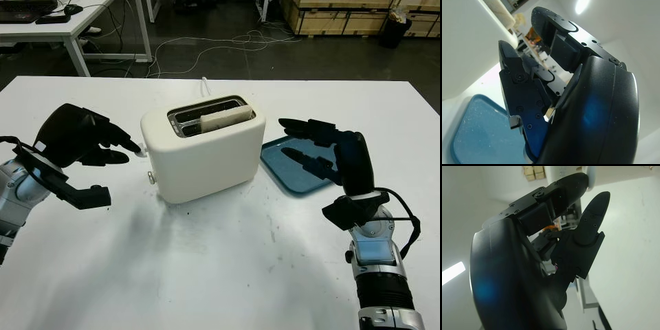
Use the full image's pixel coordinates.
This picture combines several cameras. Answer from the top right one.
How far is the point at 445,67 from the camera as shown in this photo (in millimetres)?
178

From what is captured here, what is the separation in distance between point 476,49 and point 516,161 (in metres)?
0.248

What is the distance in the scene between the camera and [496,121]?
30.2cm

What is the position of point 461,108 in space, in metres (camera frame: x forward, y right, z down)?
(0.241, -0.177, 0.052)

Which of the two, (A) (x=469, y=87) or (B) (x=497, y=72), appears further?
(B) (x=497, y=72)

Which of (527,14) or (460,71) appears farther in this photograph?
(527,14)

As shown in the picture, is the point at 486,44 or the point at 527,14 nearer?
the point at 486,44

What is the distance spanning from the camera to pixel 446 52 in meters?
0.169

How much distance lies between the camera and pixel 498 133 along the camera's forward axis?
28.3cm

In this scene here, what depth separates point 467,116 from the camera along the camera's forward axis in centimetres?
23.8

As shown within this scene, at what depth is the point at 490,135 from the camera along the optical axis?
260 mm

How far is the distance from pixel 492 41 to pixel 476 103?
0.169 m

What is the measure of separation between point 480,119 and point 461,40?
16.9cm

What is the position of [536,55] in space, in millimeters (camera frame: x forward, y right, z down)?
(3649, -437, -768)

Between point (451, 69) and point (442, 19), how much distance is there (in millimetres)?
68

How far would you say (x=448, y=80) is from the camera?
0.618ft

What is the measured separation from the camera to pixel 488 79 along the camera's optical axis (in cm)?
39.4
